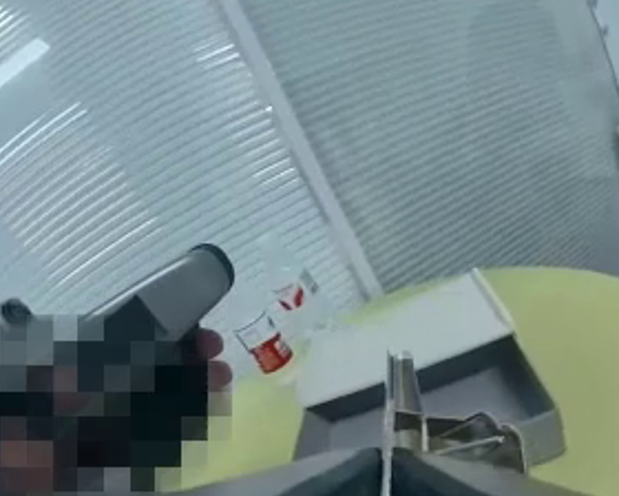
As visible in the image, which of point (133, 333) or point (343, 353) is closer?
point (133, 333)

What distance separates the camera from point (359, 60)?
0.708 meters

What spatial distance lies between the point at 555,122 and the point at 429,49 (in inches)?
18.26

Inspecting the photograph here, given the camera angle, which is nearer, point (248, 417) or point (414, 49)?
point (248, 417)

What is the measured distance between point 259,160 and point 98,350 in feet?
2.074

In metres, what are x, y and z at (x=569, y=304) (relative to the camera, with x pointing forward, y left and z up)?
(0.362, -0.352, -0.072)

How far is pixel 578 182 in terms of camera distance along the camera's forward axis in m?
0.851

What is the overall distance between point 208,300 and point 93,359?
0.049 metres

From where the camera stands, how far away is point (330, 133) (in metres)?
0.720

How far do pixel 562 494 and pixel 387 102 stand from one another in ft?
2.599

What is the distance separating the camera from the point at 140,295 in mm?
123

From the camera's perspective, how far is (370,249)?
767mm

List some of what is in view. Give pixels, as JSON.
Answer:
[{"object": "thin flat strip", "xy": [394, 388]}]

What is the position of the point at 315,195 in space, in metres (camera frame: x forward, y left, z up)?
(0.728, -0.011, 0.113)

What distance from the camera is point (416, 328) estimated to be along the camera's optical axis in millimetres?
374

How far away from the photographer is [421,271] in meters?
0.796

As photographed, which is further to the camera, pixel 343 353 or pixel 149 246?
pixel 149 246

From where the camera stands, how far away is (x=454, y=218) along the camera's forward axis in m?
0.793
